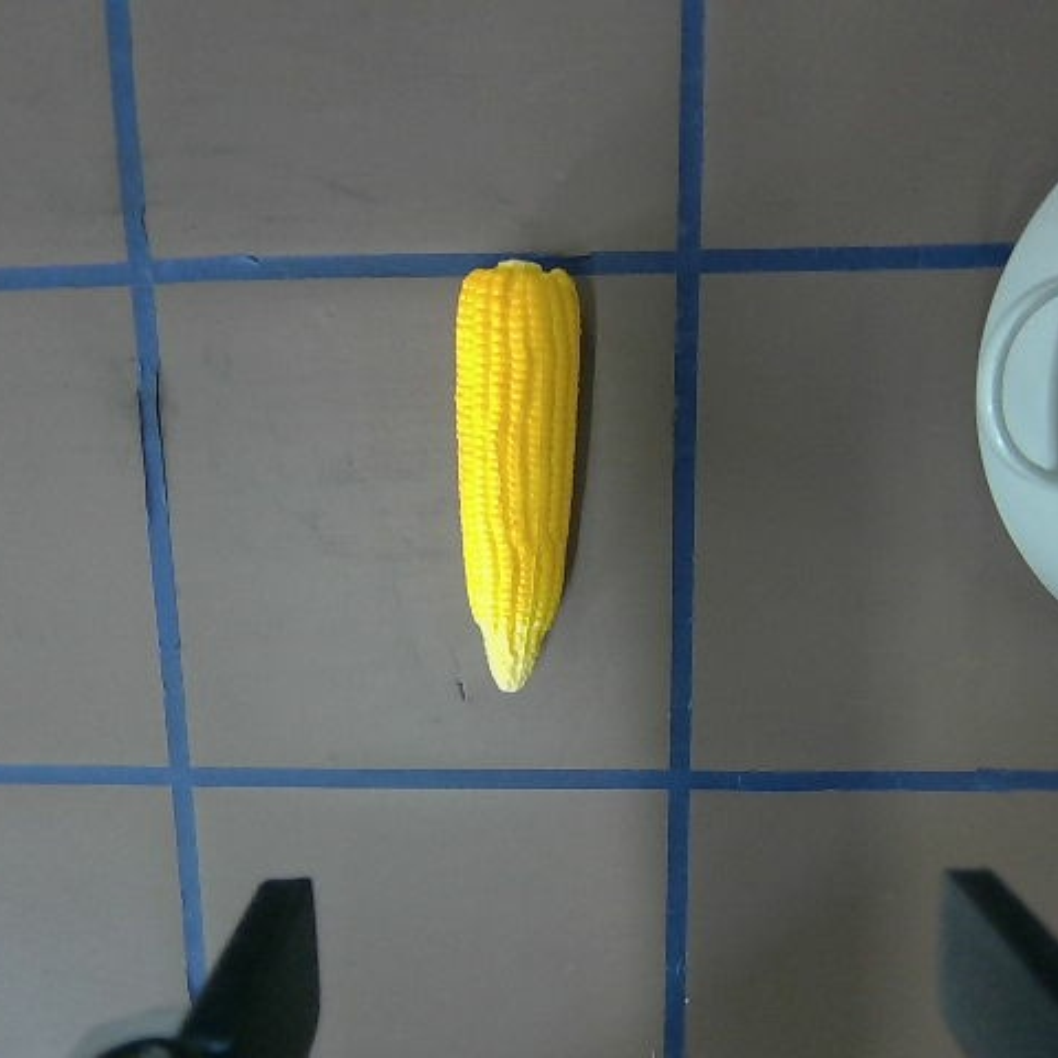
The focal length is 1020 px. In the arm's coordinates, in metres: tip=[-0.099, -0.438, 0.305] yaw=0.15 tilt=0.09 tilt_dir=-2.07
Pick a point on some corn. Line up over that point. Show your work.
Corn: at (516, 318)
Spot straight below the gripper: (604, 537)
Error right in the image ≈ -0.035 m
Error up in the image ≈ 0.097 m
Image right, in the arm's axes = (cos(yaw), sin(yaw)) = (cos(0.15), sin(0.15)) = (0.989, 0.149)
Image up, in the arm's axes = (-sin(yaw), cos(yaw)) = (-0.149, 0.989)
Move = error right × image right + error up × image up = -0.035 × (0.989, 0.149) + 0.097 × (-0.149, 0.989) = (-0.049, 0.091) m
Target = tip + move = (-0.099, -0.438) + (-0.049, 0.091) = (-0.148, -0.347) m
Distance to move = √((-0.049)² + 0.091²) = 0.103 m
Already lined up (within 0.02 m)? 0.103 ≥ 0.02, so no
